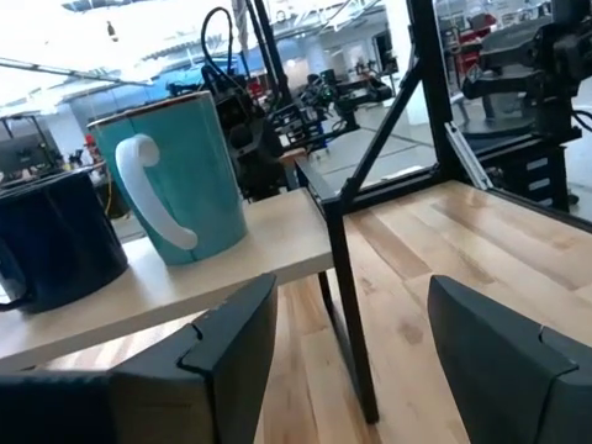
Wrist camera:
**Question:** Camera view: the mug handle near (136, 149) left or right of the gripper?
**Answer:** Left.

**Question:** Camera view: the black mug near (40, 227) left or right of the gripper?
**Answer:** Left.

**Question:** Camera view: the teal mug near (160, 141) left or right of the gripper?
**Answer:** Left.

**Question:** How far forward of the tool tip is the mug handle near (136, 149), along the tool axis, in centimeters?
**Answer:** 16 centimeters.

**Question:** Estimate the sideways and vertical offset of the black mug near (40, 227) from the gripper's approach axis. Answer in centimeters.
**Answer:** Left 21 centimeters, down 4 centimeters.

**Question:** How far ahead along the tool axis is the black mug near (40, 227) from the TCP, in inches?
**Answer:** 7 inches.

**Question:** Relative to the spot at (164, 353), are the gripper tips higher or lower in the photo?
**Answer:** Higher.

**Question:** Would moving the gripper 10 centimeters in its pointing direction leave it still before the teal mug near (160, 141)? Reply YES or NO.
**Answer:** YES.

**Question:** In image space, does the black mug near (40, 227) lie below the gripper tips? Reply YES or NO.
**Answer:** NO.

